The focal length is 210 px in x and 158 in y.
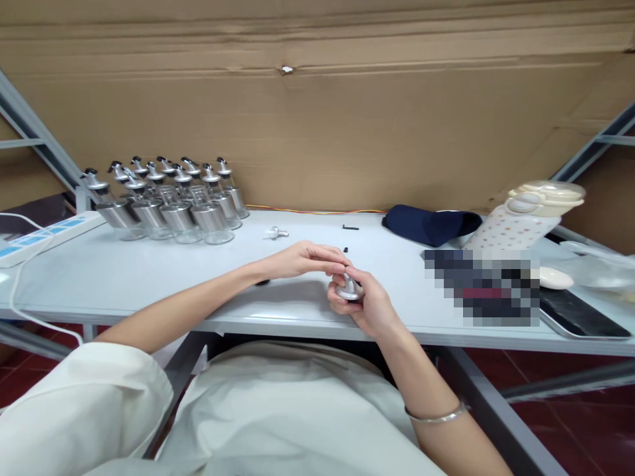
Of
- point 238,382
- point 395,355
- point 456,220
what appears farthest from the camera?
point 456,220

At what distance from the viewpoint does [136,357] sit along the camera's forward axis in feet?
0.648

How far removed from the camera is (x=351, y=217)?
0.539 meters

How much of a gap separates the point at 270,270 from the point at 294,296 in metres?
0.078

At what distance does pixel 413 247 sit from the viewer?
43.0 cm

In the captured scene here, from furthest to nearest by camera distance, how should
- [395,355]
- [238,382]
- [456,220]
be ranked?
[456,220], [238,382], [395,355]

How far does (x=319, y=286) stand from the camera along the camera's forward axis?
31.8 centimetres

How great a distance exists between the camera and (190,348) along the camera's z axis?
0.370 m

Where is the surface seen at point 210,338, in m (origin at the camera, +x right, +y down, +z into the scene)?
(-0.236, 0.290, 0.432)

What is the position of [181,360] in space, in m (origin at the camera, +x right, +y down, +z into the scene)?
(-0.237, 0.281, 0.339)

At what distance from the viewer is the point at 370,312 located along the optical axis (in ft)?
0.766

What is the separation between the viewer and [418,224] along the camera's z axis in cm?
45.8

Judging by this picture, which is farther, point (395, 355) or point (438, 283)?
point (438, 283)

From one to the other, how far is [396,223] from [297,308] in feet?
1.073

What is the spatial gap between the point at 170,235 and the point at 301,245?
1.144 ft

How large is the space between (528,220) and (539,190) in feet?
0.181

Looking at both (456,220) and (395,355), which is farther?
(456,220)

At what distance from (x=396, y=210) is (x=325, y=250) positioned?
30.3 cm

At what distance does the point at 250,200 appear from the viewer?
553 millimetres

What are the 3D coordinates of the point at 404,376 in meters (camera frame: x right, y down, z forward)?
(0.088, 0.191, 0.231)

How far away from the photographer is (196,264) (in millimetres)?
438

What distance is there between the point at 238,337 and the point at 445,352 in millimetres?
436
